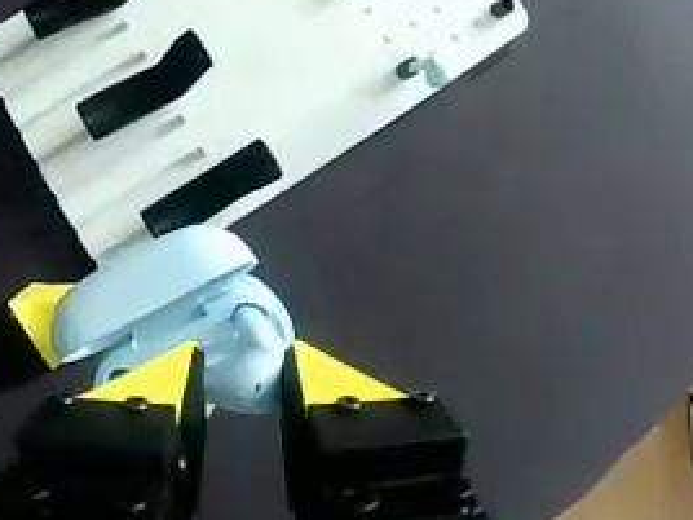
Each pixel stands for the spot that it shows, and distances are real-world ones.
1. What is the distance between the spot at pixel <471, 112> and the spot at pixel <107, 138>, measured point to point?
Best guess: 8.3 inches.
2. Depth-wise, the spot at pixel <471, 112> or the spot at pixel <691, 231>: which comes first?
That would be the spot at pixel <471, 112>.
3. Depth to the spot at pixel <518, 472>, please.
I'd estimate 14.3 inches.
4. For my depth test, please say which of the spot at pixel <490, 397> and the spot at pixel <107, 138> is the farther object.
I'd go with the spot at pixel <490, 397>.
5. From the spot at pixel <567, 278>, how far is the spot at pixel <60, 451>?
Close to 13.4 inches.
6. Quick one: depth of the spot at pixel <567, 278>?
13.9 inches from the camera.
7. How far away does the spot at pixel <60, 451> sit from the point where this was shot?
Close to 2.8 inches.
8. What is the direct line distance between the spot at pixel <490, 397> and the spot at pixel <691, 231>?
My estimate is 8.7 inches.
